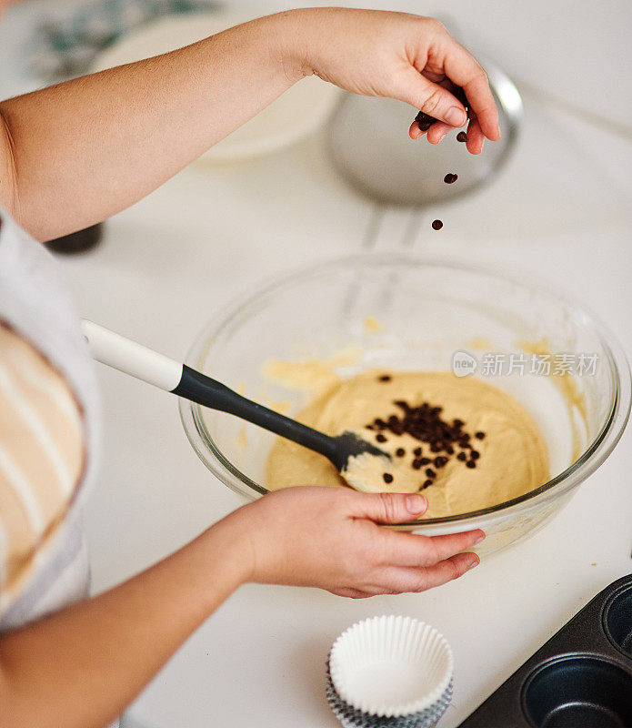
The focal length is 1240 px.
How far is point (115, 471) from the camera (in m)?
0.93
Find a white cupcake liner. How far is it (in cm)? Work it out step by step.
Pixel: (391, 666)
Opposite edges: (329, 665), (453, 668)
Size in pixels = √((453 − 329)² + (668 − 665)²) = 124 px
Real size ≈ 7.4 cm
Depth = focal length × real size / size in pixels = 1240 × 7.4 / 124 = 74.0 cm
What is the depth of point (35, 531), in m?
0.61
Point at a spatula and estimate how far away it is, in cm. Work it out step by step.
Pixel: (215, 396)
Opposite edges: (85, 333), (387, 459)
Size in pixels = √((387 − 85)² + (459 − 333)²) = 327 px
Real size ≈ 21.7 cm
Depth = focal length × real size / size in pixels = 1240 × 21.7 / 327 = 82.3 cm
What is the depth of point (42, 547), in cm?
61.4
